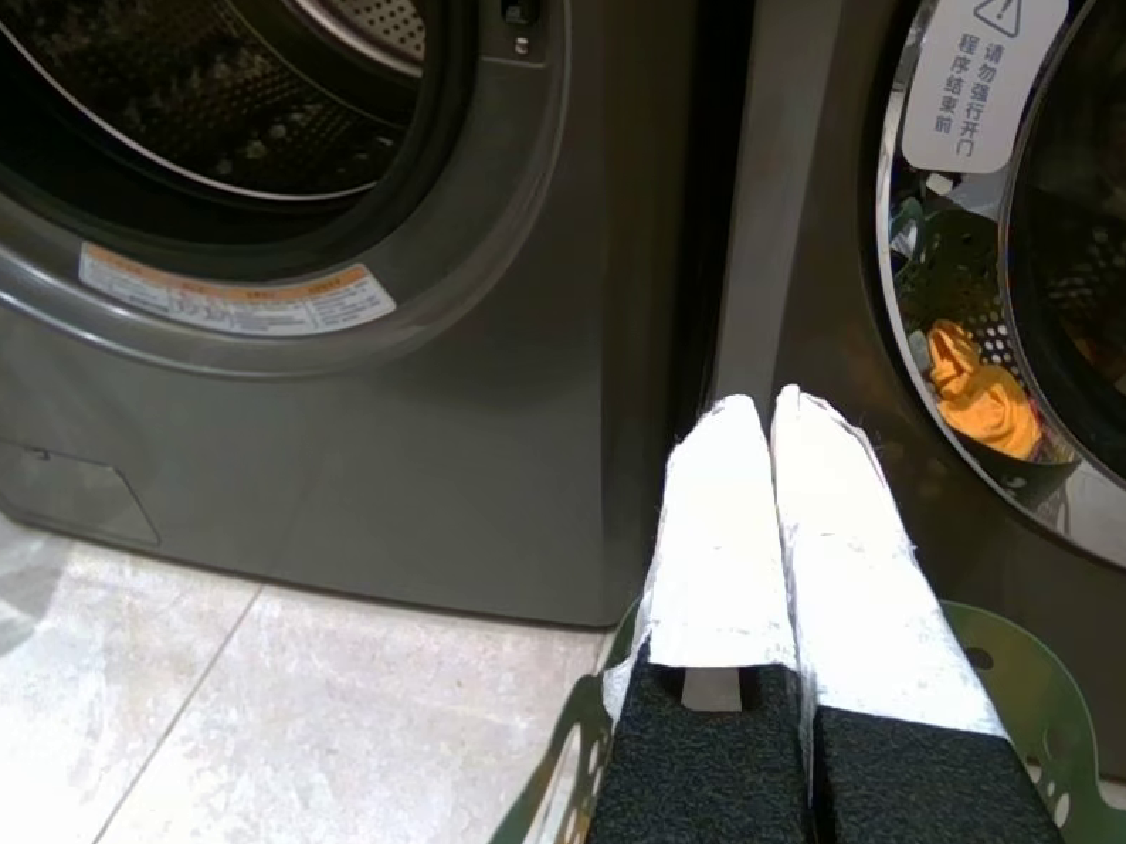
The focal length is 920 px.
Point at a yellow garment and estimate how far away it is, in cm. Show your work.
Location: (987, 409)
Edge pixels: (949, 425), (1002, 369)
Apparent size = sqrt((1002 - 949)^2 + (425 - 369)^2) = 77 px
True size: about 4.4 cm
Depth = focal length * true size / apparent size = 920 * 4.4 / 77 = 52.6 cm
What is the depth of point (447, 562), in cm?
80.6
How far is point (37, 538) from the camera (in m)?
0.90
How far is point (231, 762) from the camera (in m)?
0.77
